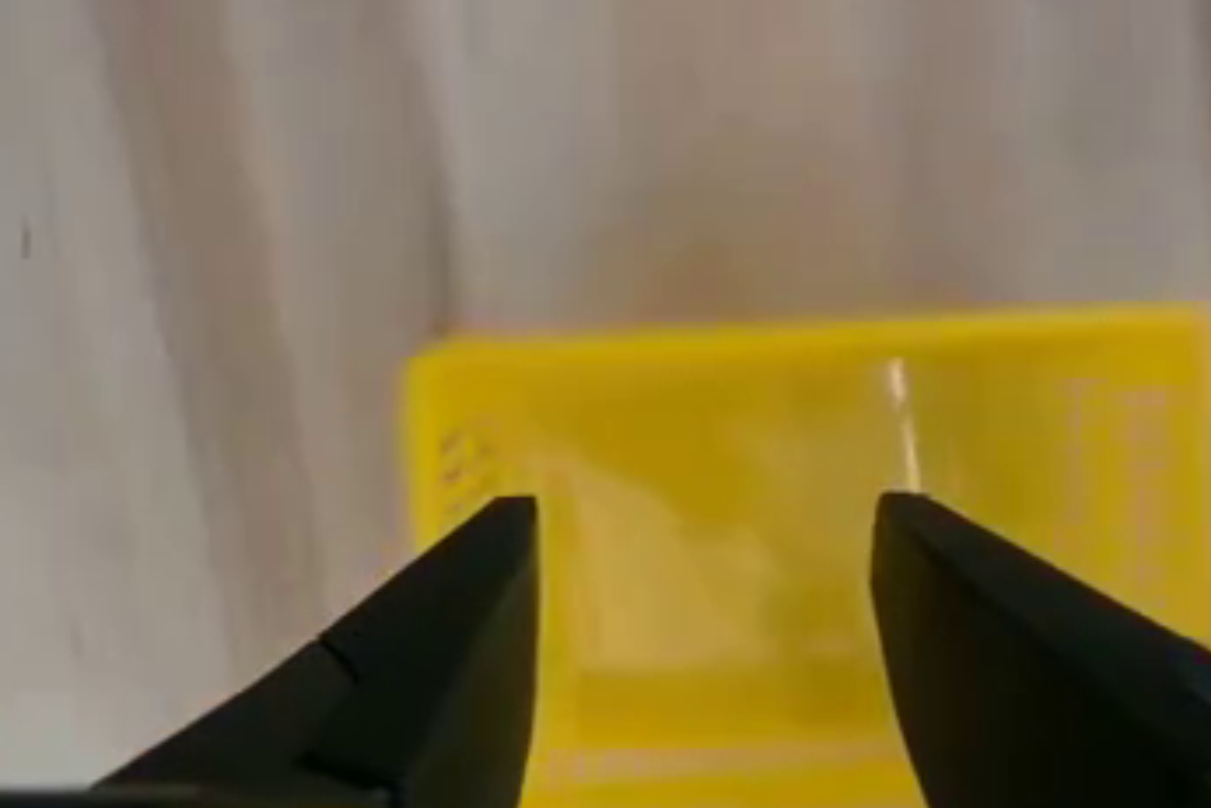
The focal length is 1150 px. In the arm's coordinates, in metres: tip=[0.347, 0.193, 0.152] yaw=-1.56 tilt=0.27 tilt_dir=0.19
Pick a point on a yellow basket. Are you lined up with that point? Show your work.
Yellow basket: pixel (708, 442)
Spot straight below the gripper: (708, 389)
Error right in the picture: about 0.000 m
Error up in the picture: about -0.013 m
Picture right, in the arm's axes = (cos(yaw), sin(yaw)) = (cos(-1.56), sin(-1.56)) = (0.011, -1.000)
Picture up, in the arm's axes = (-sin(yaw), cos(yaw)) = (1.000, 0.011)
Move = error right * picture right + error up * picture up = 0.000 * (0.011, -1.000) + (-0.013) * (1.000, 0.011) = (-0.013, 0.000) m
Target = tip + move = (0.347, 0.193) + (-0.013, 0.000) = (0.334, 0.193) m
Distance to move = sqrt((-0.013)^2 + 0.000^2) = 0.013 m
Lined up (within 0.02 m)? 0.013 < 0.02, so yes
